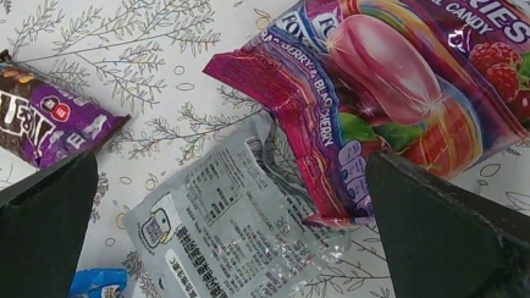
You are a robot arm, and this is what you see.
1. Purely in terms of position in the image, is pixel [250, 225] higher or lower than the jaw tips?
lower
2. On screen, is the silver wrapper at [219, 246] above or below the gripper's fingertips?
below
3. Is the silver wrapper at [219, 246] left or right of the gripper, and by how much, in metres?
0.006 left
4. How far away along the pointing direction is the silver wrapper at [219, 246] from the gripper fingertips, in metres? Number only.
0.014
